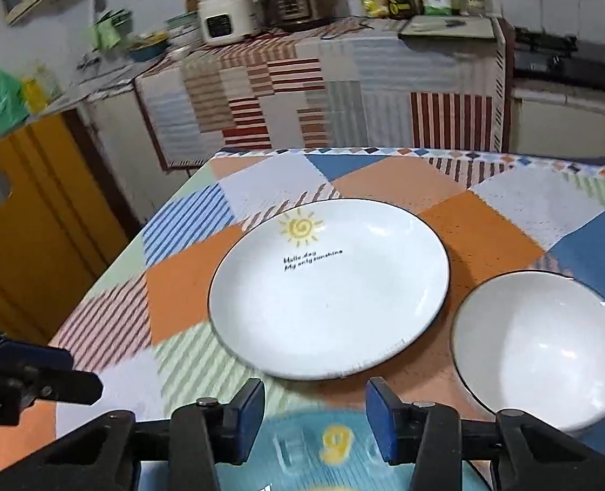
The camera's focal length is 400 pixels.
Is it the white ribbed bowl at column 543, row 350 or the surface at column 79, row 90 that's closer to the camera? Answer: the white ribbed bowl at column 543, row 350
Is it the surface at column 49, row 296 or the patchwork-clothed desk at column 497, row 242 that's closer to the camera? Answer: the patchwork-clothed desk at column 497, row 242
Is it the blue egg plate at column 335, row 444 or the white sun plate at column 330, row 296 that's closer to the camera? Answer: the blue egg plate
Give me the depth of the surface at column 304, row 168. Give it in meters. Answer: ~0.531 meters
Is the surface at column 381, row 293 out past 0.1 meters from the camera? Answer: yes
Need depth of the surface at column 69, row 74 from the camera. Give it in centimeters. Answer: ~202.1 centimeters
